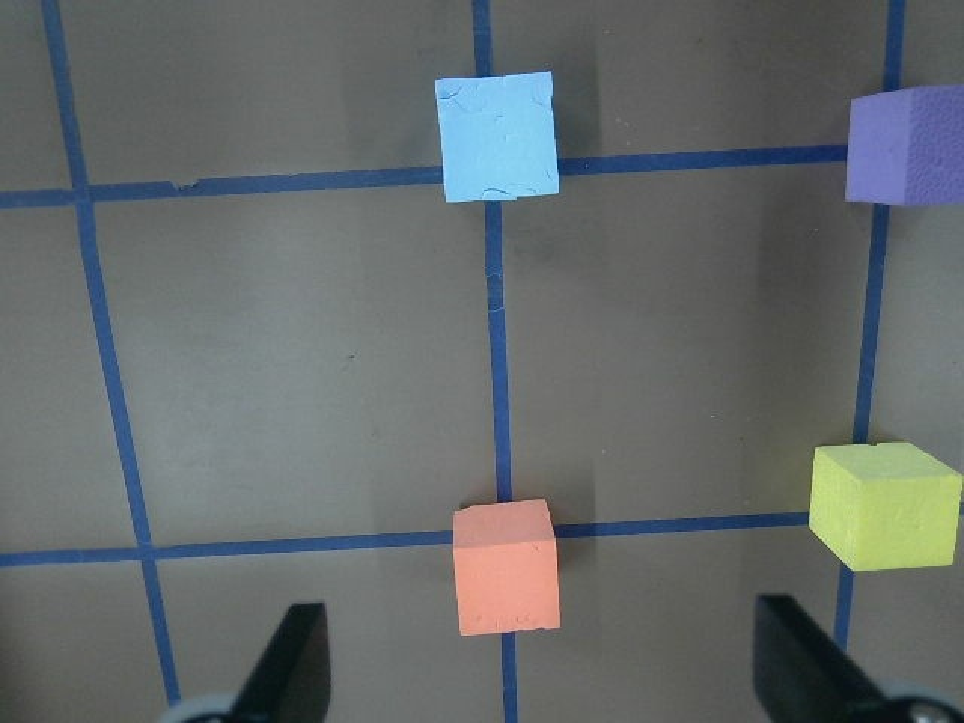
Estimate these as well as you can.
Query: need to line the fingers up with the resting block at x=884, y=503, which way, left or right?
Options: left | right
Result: right
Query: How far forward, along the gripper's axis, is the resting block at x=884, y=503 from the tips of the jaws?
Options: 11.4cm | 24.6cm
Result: 24.6cm
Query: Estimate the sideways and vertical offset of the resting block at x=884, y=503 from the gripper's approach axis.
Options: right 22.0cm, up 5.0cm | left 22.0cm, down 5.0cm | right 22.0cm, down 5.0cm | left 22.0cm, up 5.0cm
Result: right 22.0cm, down 5.0cm
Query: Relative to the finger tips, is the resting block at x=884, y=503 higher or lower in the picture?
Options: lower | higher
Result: higher
